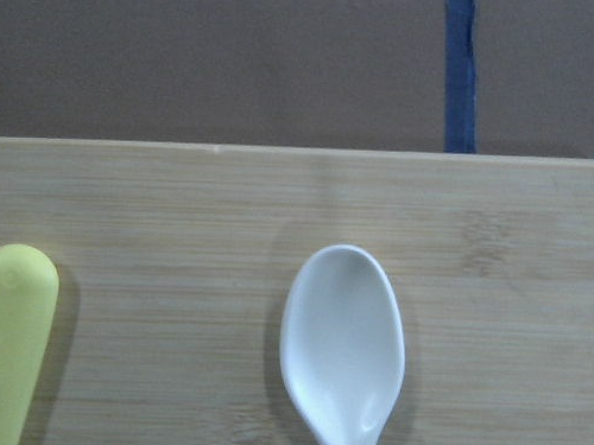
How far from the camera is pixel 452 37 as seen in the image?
6.69 inches

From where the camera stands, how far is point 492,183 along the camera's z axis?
6.12 inches

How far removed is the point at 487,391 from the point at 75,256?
12.2cm

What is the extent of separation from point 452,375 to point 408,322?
0.020 metres

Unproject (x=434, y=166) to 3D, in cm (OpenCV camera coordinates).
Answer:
(3.8, -1.6, 15.5)

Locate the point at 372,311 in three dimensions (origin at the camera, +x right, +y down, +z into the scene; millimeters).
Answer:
(20, 24, 149)

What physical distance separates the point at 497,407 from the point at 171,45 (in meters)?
0.143

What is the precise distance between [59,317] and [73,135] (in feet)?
0.180

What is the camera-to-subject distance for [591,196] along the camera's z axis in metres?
0.156

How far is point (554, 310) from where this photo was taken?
157mm

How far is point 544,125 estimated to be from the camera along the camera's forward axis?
0.563ft

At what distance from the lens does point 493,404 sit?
158 millimetres

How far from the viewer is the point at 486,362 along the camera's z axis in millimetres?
158

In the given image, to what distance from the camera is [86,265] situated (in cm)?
15.4

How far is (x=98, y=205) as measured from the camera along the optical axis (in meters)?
0.154

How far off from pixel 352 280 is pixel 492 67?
8.2cm

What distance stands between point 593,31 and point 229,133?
0.385 feet

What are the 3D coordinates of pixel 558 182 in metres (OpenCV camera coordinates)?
(0.074, -0.011, 0.156)
